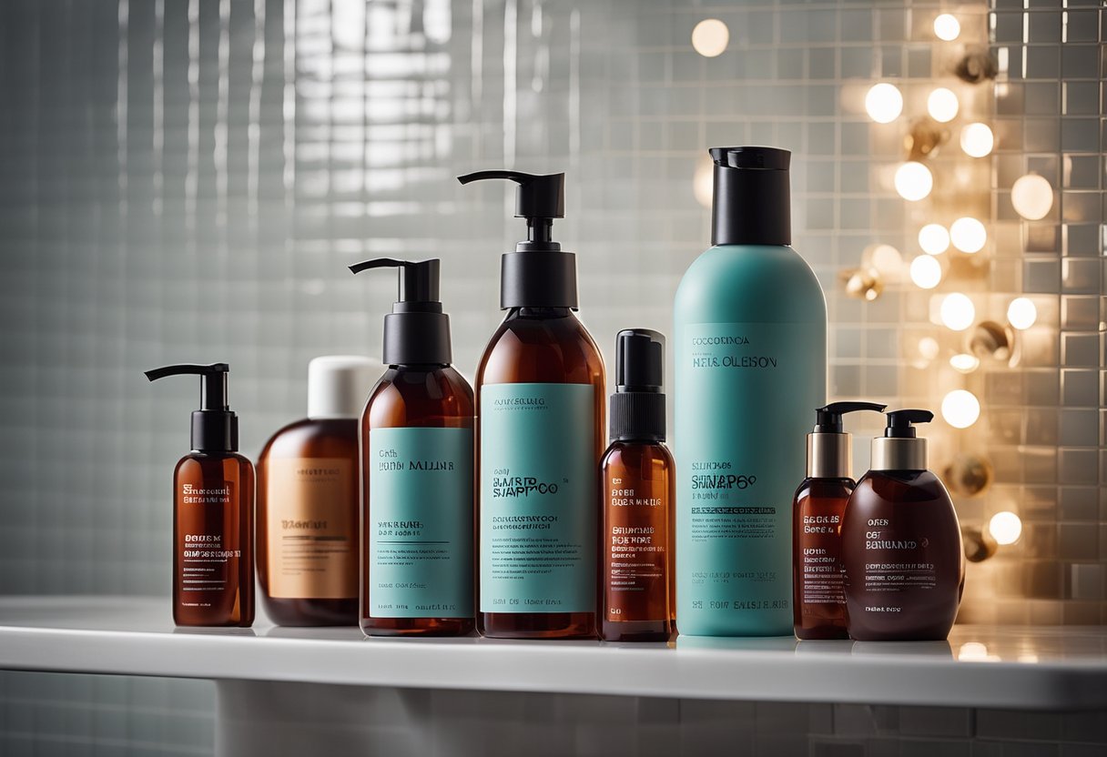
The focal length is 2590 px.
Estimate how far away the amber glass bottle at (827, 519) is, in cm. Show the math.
Opposite edges: (847, 401), (809, 639)
Physical span ≈ 10.8 cm
Apparent span = √((847 - 809)² + (639 - 401)²) = 241 px
Distance from the camera = focal length · physical span / apparent span = 2590 · 10.8 / 241 = 116.1 cm
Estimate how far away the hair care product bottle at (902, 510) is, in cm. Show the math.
Opposite edges: (902, 409), (902, 641)
Physical span ≈ 10.2 cm
Apparent span = 641 - 409 = 232 px
Distance from the camera = focal length · physical span / apparent span = 2590 · 10.2 / 232 = 113.9 cm
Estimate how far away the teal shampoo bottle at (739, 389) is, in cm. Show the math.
Opposite edges: (748, 146), (748, 635)
Physical span ≈ 21.9 cm
Apparent span = 635 - 146 = 489 px
Distance from the camera = focal length · physical span / apparent span = 2590 · 21.9 / 489 = 116.0 cm
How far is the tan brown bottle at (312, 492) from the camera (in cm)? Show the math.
Opposite edges: (323, 356), (300, 628)
Physical span ≈ 12.9 cm
Apparent span = √((323 - 300)² + (628 - 356)²) = 273 px
Distance from the camera = focal length · physical span / apparent span = 2590 · 12.9 / 273 = 122.4 cm
